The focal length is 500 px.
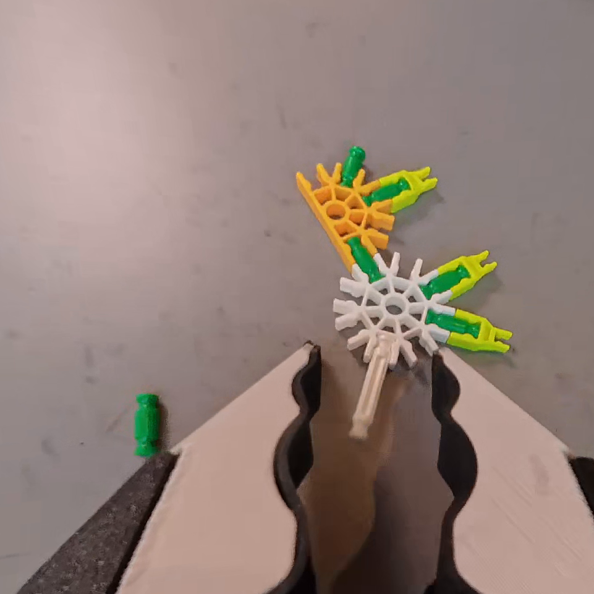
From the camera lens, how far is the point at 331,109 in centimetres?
20.1

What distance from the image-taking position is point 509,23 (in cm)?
21.9

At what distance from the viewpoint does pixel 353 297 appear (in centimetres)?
16.3

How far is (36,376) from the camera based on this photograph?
6.24 inches

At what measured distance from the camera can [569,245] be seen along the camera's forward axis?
170 mm

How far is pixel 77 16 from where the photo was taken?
224 millimetres

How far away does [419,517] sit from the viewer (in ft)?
0.425

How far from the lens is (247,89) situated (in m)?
0.206

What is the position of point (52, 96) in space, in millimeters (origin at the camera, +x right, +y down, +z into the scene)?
(-78, -62, 207)

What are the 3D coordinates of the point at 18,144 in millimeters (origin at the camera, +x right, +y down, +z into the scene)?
(-87, -44, 198)

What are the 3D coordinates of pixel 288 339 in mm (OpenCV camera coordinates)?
(-1, 16, 159)

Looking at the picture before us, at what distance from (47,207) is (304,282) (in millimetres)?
85

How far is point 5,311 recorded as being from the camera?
16.9cm
